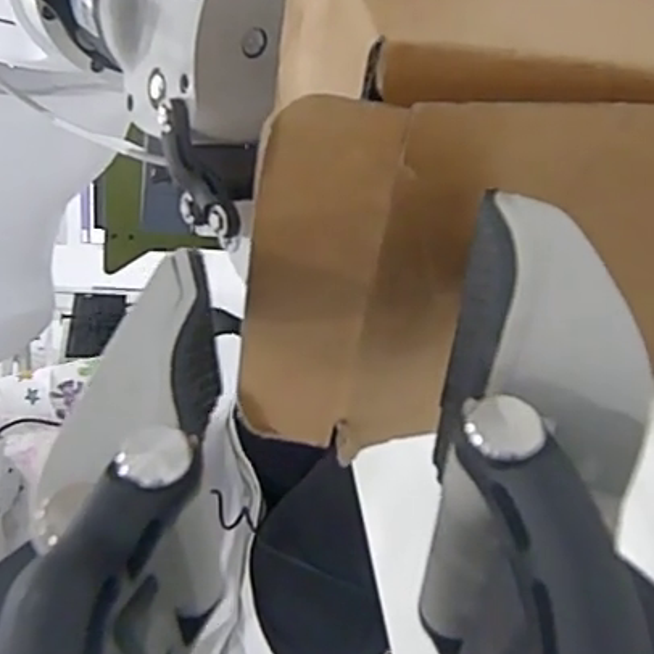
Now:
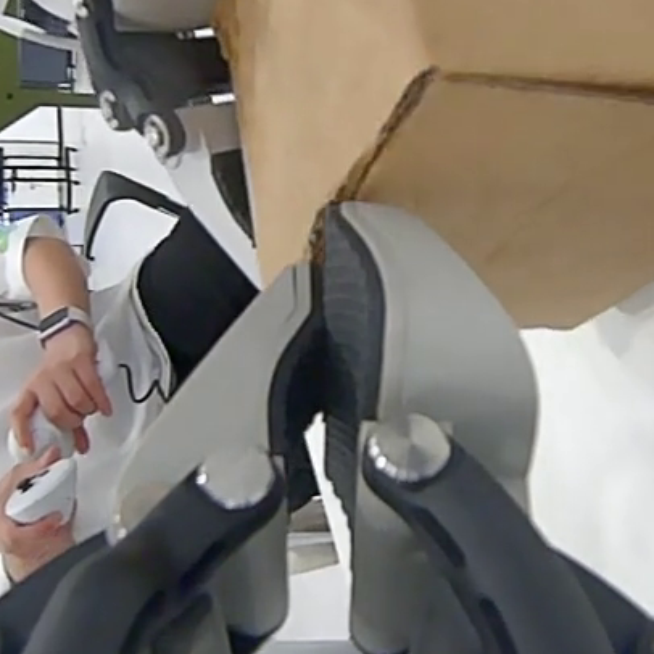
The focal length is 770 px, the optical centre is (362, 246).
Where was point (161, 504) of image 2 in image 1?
moved
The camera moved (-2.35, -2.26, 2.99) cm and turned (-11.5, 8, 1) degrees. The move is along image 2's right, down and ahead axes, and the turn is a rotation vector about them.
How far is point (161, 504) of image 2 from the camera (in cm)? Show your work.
Same point in image 1: it moved, so can't triangulate
Estimated depth ≈ 8.1 cm
